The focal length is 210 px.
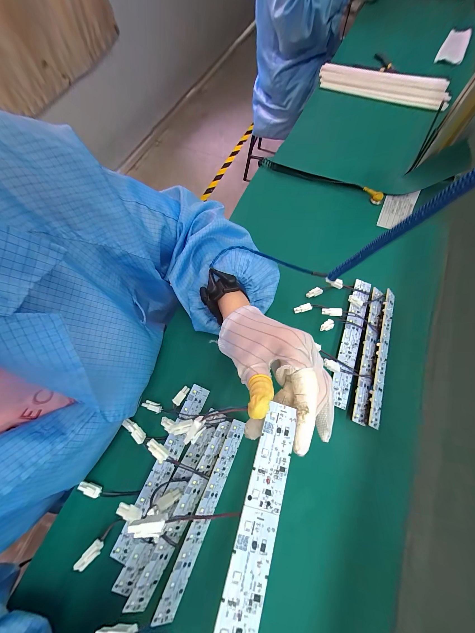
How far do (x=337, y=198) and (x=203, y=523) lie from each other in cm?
56.6

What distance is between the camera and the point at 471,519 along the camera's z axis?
0.769 ft

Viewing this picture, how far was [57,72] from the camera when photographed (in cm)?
108.8

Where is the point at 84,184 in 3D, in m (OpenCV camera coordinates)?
(-0.132, -0.114, 0.184)

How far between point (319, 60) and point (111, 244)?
135.4cm

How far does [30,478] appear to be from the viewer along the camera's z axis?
0.555 feet

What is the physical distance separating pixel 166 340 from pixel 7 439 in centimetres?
18.6

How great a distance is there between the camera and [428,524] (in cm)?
24.2

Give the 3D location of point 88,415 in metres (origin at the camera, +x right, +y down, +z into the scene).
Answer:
(-0.144, 0.096, 0.206)

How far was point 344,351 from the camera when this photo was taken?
29.4cm

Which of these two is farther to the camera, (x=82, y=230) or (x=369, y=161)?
(x=369, y=161)

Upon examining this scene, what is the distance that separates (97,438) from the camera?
8.48 inches

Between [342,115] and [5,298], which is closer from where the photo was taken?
[5,298]

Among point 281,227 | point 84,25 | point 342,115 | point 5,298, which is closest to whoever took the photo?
point 5,298

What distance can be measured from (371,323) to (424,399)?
11.9 cm

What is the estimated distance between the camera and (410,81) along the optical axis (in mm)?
474

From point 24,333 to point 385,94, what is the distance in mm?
809

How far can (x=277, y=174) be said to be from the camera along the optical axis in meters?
0.455

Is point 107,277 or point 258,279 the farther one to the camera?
point 258,279

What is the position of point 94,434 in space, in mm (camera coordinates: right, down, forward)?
(-140, 116, 209)

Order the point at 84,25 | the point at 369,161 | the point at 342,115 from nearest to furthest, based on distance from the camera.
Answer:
the point at 342,115
the point at 369,161
the point at 84,25

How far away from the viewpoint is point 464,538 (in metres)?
0.228

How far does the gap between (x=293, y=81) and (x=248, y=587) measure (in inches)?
59.83
